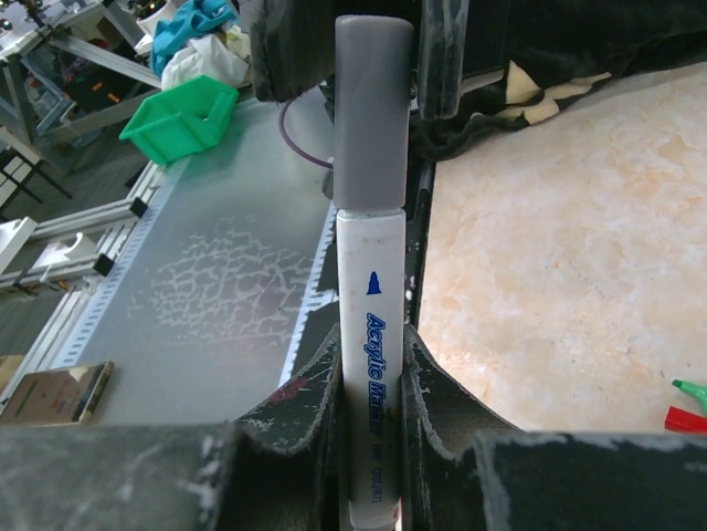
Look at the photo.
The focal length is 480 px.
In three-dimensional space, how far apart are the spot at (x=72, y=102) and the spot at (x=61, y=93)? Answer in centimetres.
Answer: about 12 centimetres
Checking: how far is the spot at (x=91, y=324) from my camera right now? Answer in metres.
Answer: about 0.69 metres
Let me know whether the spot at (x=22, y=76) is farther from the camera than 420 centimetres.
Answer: no
